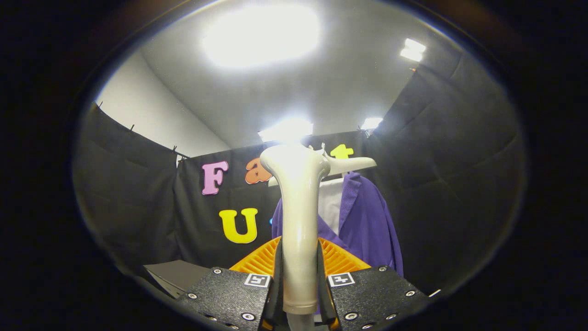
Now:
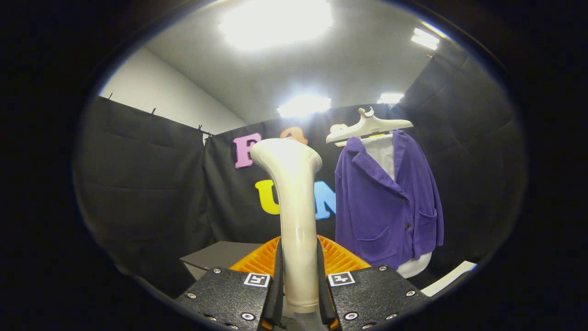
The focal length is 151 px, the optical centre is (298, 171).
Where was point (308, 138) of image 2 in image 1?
hidden
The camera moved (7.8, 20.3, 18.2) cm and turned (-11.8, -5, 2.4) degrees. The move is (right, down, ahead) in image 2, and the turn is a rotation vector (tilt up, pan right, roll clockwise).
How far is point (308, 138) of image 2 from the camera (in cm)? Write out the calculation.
Match in image 1: hidden, so can't triangulate
Estimated depth ≈ 90.7 cm
